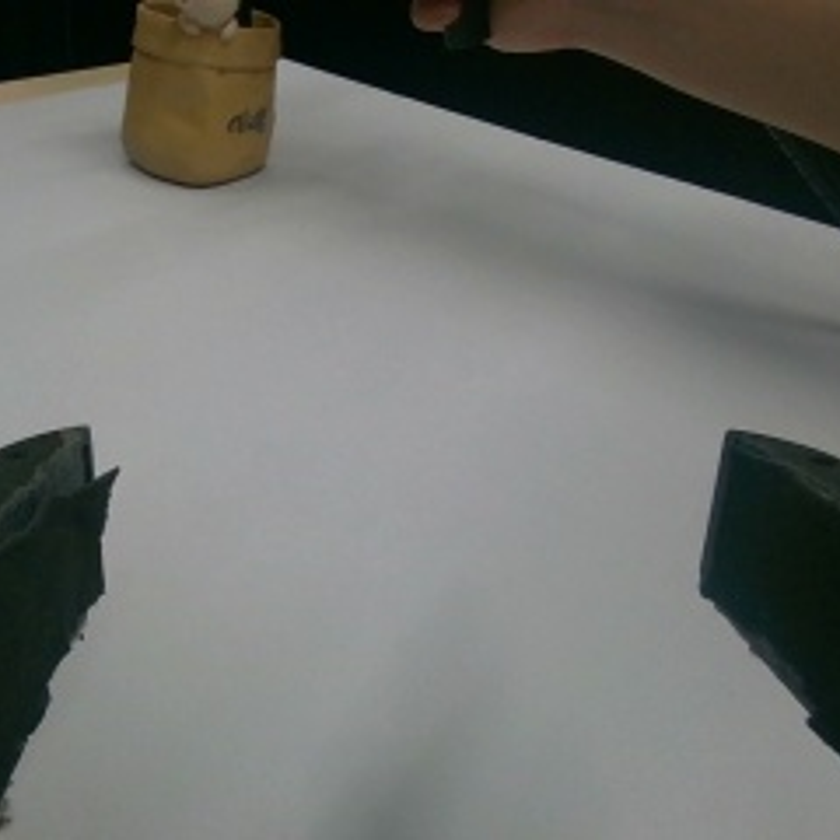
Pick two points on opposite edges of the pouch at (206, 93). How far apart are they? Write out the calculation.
Physical size ~ 7.5 cm
Edges: (129, 89), (275, 98)
Apparent size = sqrt((275 - 129)**2 + (98 - 89)**2) = 146 px
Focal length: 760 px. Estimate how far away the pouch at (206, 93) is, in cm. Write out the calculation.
Distance = focal length * physical size / apparent size = 760 * 7.5 / 146 = 39.0 cm
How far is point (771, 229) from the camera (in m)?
0.496
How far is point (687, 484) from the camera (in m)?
0.265
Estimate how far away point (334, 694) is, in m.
0.178
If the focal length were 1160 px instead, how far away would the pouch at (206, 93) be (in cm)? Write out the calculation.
Distance = focal length * physical size / apparent size = 1160 * 7.5 / 146 = 59.6 cm
